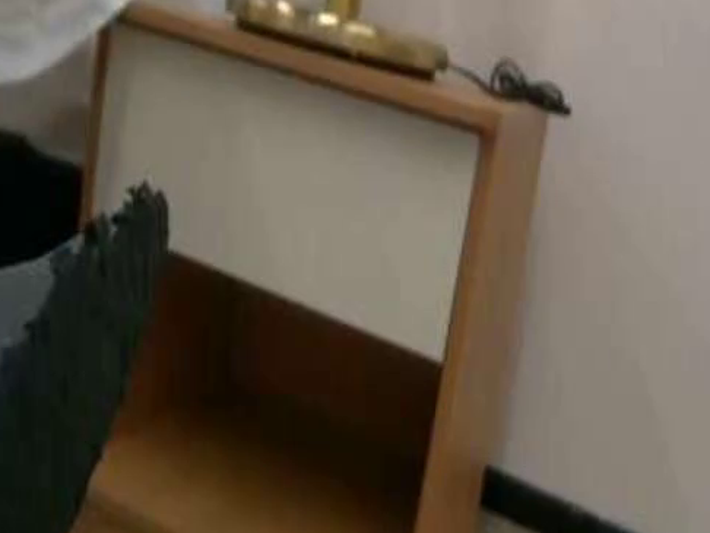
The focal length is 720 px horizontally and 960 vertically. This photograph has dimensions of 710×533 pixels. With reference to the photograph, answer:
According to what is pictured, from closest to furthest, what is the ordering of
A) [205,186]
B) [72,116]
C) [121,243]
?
[121,243] → [205,186] → [72,116]

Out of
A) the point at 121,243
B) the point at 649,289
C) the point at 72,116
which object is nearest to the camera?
the point at 121,243

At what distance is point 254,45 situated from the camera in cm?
61.8

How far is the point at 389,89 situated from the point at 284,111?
99 millimetres

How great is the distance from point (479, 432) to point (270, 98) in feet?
1.207

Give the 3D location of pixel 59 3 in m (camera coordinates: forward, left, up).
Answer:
(0.614, 0.251, 0.169)

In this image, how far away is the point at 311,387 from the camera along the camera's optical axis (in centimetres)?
98.3

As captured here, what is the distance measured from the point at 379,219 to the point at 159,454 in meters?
0.381

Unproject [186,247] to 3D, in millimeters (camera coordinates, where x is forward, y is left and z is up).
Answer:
(669, 154, 14)

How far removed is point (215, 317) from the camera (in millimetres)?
964

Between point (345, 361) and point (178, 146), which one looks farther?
point (345, 361)

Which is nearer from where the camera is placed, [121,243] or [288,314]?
[121,243]

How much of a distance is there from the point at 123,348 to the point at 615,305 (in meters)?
0.884

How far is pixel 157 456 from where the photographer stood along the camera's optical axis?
2.709 ft

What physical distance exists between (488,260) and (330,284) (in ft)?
0.456

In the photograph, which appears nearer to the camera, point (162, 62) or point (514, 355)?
point (162, 62)

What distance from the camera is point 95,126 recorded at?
691 millimetres

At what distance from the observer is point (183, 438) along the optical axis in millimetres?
865

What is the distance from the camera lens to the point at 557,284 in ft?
3.072

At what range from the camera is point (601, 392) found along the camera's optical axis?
92.5 cm

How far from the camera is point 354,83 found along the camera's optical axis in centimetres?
59.0

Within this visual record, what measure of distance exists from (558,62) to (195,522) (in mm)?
613

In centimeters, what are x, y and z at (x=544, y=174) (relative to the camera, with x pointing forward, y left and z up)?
(93.3, -25.5, 9.2)
